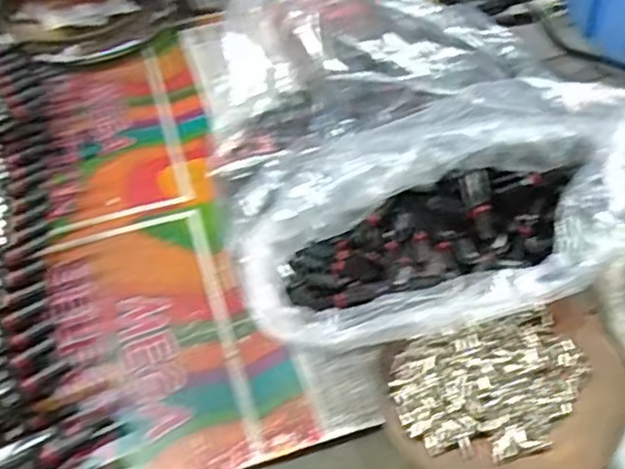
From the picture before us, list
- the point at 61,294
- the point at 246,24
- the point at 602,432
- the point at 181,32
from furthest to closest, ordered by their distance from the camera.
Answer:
the point at 181,32, the point at 246,24, the point at 61,294, the point at 602,432

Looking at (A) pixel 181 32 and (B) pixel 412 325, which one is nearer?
(B) pixel 412 325

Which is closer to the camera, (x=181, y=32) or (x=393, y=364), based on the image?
(x=393, y=364)

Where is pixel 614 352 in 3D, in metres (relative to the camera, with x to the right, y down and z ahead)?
(0.144, 0.056, 0.297)

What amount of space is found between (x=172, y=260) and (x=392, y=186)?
136 millimetres

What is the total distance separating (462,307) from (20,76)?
332mm

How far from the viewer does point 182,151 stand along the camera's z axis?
0.463 meters

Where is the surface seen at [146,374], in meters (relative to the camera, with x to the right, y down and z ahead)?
(-0.082, 0.070, 0.338)

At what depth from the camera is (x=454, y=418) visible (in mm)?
286

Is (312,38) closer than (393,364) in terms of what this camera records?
No

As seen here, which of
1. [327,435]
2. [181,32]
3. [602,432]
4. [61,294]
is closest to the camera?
[602,432]

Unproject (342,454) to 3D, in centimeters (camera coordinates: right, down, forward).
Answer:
(1.3, 10.0, 29.3)

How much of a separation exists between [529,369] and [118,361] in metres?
0.207

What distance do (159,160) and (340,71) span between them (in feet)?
0.461

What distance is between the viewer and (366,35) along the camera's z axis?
1.364ft

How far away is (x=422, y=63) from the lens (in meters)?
0.413

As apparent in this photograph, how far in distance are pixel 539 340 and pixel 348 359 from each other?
0.314 ft

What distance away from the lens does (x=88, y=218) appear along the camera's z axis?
0.423 meters

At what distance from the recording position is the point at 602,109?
0.334 meters

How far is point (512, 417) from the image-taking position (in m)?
0.285

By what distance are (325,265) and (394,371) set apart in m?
0.073

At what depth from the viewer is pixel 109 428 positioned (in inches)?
12.39

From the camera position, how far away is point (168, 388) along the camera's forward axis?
1.088 feet
